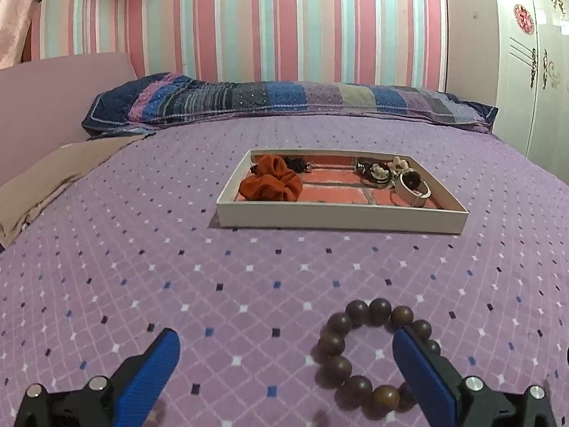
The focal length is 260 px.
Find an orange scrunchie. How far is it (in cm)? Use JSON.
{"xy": [269, 181], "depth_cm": 33.0}
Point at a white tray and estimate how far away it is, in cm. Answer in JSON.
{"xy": [340, 219], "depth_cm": 30.8}
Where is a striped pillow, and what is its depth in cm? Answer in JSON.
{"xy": [284, 99], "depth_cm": 102.1}
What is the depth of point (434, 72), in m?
1.385
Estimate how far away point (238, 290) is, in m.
0.238
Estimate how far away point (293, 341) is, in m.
0.194
